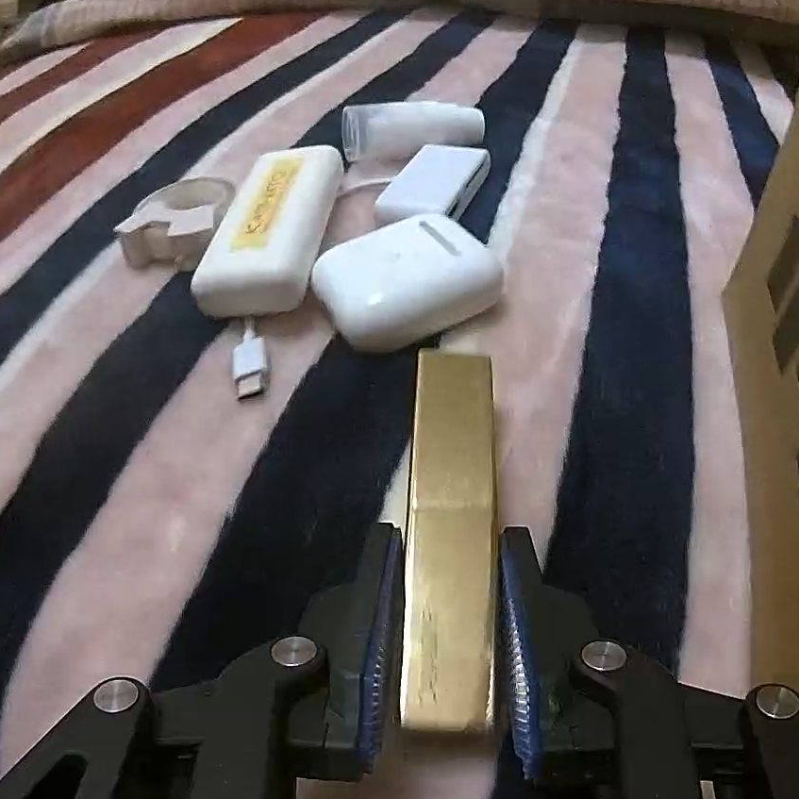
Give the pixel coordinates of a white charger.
(433,182)
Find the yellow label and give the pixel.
(261,225)
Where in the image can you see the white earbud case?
(407,281)
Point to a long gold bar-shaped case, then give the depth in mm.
(452,471), 124 millimeters
